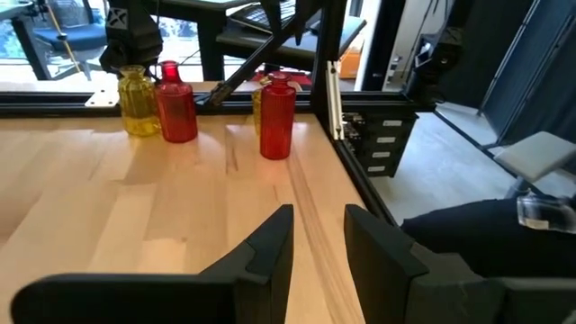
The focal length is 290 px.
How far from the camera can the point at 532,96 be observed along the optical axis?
2.097 meters

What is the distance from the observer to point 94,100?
54.4 centimetres

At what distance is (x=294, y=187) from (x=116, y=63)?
373mm

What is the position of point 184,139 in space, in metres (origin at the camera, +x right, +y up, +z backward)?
(-0.181, 0.044, -0.493)

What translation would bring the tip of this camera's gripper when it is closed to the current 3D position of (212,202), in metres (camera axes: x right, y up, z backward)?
(-0.114, -0.031, -0.281)

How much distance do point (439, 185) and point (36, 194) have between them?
1853 millimetres

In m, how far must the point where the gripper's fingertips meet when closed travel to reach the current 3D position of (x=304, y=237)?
0.258

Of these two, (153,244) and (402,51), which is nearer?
(153,244)

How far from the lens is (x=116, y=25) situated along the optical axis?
1.520 feet

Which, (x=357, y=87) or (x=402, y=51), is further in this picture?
(x=402, y=51)

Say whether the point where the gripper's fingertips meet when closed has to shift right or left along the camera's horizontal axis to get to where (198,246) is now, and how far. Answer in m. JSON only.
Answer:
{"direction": "left", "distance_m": 0.116}

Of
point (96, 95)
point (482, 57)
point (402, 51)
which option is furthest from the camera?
point (402, 51)

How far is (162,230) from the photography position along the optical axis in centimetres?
34.5

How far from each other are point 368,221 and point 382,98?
2.077ft

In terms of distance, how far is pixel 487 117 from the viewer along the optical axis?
8.596ft

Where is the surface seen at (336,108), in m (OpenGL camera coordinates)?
(0.086, 0.107, -0.551)

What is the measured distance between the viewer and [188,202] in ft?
1.269

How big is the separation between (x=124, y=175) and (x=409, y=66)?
3.504m

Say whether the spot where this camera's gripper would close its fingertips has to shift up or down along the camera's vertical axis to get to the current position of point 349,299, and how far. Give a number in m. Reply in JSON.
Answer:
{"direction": "down", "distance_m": 0.119}

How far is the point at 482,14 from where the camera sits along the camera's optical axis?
2340mm

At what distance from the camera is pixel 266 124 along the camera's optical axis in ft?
1.469

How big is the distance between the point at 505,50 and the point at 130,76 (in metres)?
3.007

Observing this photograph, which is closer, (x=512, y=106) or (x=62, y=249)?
(x=62, y=249)

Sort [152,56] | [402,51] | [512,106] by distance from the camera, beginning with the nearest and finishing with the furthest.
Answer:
1. [152,56]
2. [512,106]
3. [402,51]

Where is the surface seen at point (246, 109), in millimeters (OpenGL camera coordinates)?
(-90, 113, -592)

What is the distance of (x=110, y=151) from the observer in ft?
1.501

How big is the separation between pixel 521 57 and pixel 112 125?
112.12 inches
